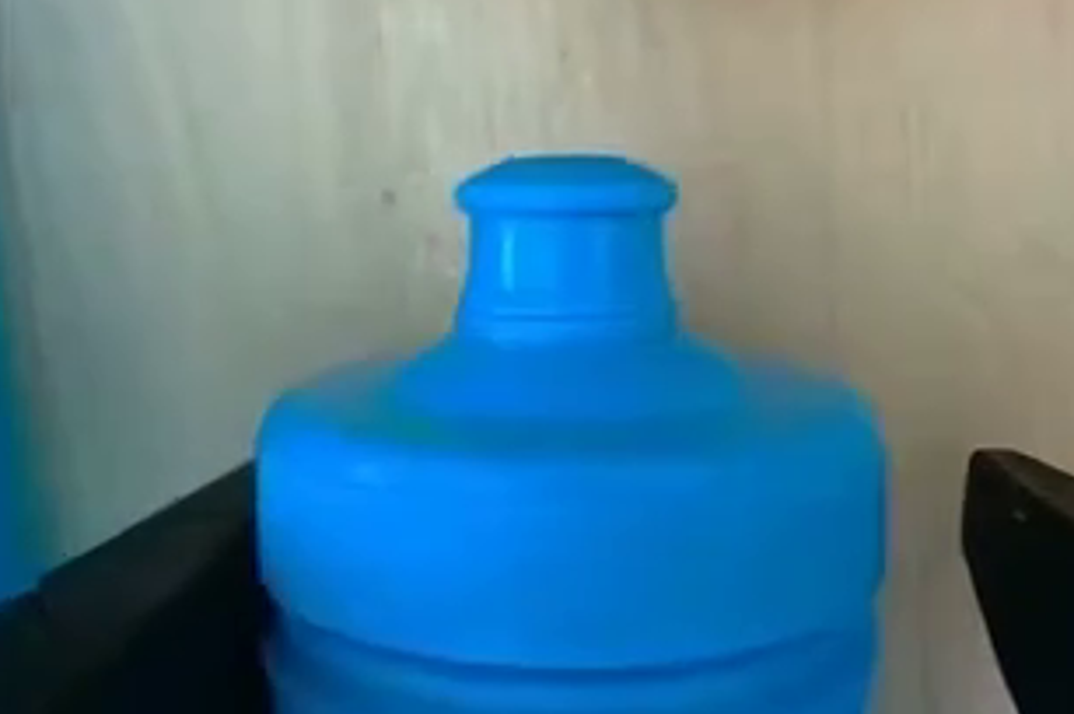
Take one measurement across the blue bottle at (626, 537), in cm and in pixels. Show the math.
Physical size ≈ 4.5 cm
Edge pixels: (260, 537), (883, 537)
Apparent size = 883 − 260 = 623 px
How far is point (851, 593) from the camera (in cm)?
8.1
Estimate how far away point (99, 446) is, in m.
0.128
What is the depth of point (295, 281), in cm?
12.2
